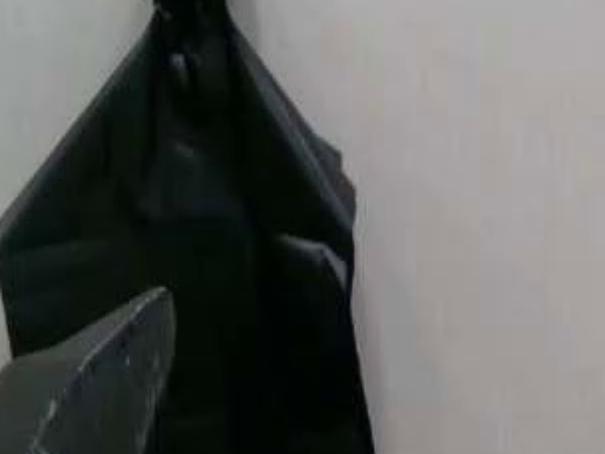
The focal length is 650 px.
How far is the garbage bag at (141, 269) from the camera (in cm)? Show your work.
Real size: about 25.5 cm
Opposite edges: (0, 280), (353, 253)
Apparent size = sqrt((353 - 0)^2 + (280 - 253)^2) = 354 px
Depth = focal length * real size / apparent size = 650 * 25.5 / 354 = 46.8 cm
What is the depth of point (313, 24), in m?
0.494
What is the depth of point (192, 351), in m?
0.516
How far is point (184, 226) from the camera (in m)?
0.503
